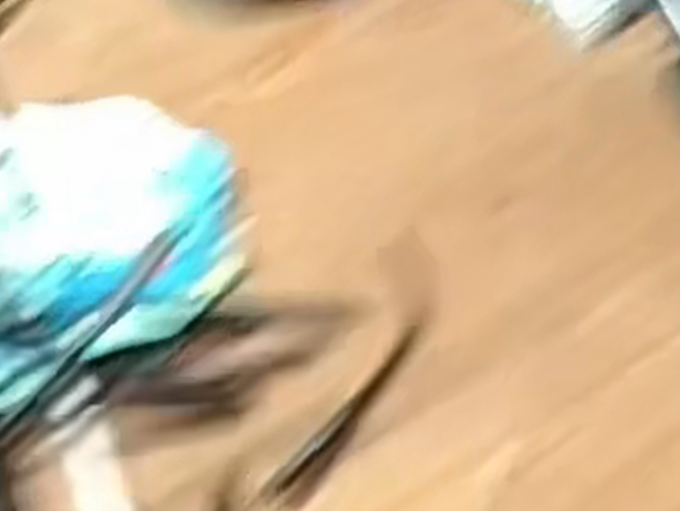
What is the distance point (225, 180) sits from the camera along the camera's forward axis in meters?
0.581

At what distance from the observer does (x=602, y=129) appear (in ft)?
2.038

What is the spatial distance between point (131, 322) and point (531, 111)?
20.3 centimetres

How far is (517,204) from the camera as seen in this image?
58.1cm

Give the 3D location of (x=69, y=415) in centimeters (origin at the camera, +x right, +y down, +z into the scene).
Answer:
(-8.9, 5.2, 50.2)

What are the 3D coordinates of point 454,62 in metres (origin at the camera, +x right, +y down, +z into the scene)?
(0.050, -0.084, 0.659)

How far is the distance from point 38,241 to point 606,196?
218 mm

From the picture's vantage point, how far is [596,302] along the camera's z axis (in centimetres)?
54.9

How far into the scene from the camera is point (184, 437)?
1.621ft

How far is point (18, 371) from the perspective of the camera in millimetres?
506

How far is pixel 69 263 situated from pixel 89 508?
117 mm

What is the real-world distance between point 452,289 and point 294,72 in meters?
0.153

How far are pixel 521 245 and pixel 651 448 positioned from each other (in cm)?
9.8

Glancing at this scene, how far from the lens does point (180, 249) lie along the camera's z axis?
1.818ft

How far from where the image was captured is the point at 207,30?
68.1cm

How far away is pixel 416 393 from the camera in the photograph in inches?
20.35

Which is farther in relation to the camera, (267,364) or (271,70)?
(271,70)

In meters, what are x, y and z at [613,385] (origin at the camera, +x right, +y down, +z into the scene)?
(0.095, 0.045, 0.525)

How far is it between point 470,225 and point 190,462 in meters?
0.152
